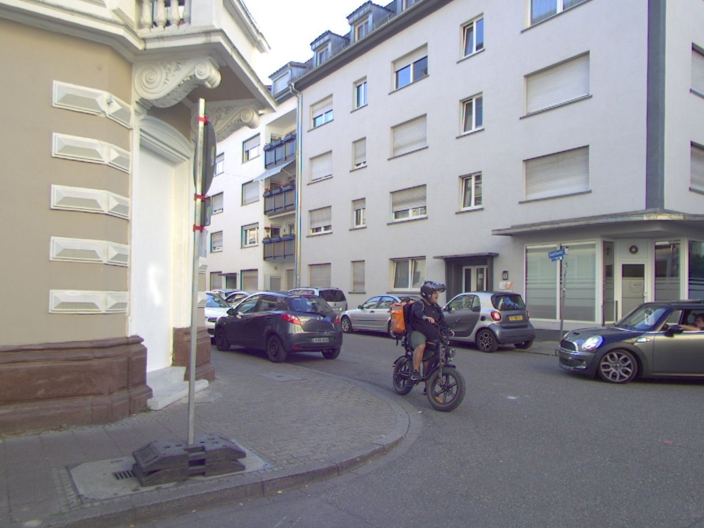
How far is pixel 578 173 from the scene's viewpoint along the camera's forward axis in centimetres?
1602

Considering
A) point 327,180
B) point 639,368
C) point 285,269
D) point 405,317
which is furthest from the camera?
point 285,269

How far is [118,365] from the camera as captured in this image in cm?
565

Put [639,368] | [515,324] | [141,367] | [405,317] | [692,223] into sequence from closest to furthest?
[141,367]
[405,317]
[639,368]
[515,324]
[692,223]

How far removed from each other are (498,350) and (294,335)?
5.52 metres

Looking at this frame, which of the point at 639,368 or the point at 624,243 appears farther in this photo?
the point at 624,243

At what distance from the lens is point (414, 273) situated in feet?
70.2

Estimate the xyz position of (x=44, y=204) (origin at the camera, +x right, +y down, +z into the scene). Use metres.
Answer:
(-3.27, -0.61, 5.22)

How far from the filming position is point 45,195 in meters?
5.22

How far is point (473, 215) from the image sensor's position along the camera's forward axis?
18798 mm

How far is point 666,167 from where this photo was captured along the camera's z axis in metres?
14.8

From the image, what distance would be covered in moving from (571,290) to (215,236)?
2751 cm

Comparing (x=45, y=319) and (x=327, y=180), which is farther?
(x=327, y=180)

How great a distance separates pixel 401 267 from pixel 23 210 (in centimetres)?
1793

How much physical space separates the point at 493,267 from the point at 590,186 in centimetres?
396

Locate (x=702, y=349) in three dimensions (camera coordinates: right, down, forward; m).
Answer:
(5.78, 1.38, 8.89)

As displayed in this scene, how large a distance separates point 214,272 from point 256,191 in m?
8.36

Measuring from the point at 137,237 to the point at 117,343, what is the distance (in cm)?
159

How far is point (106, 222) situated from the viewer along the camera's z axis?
5.72 m

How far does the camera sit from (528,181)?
17.3m

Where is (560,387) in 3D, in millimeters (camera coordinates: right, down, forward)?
(3228, 1853, 8171)

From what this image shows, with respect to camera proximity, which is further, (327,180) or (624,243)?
(327,180)

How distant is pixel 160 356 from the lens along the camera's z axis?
7.34 meters
